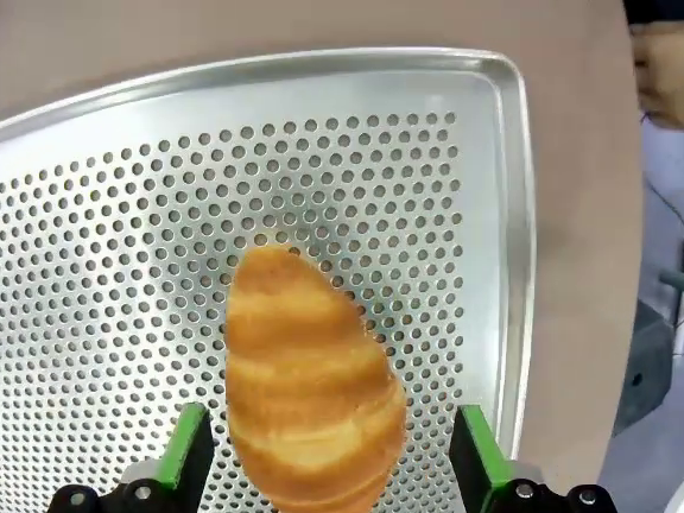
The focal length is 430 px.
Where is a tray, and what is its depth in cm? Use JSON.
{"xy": [109, 207], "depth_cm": 15.7}
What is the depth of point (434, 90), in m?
0.157
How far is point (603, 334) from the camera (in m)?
0.201
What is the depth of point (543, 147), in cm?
16.9
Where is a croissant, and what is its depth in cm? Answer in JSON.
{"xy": [315, 397], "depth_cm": 13.9}
